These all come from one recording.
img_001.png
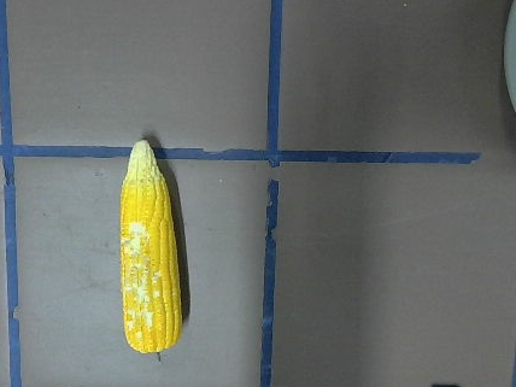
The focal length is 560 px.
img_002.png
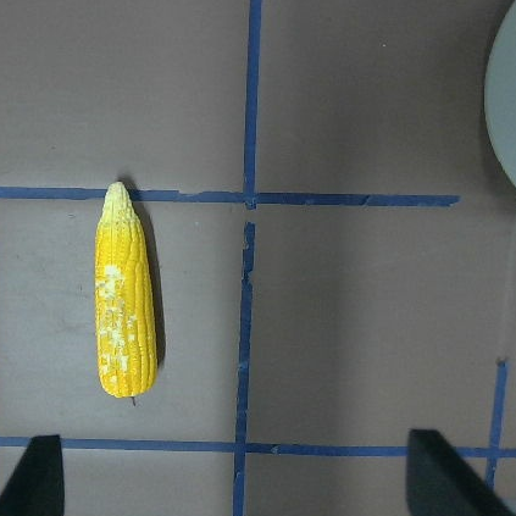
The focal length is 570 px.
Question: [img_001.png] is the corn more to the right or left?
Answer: left

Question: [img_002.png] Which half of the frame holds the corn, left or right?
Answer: left

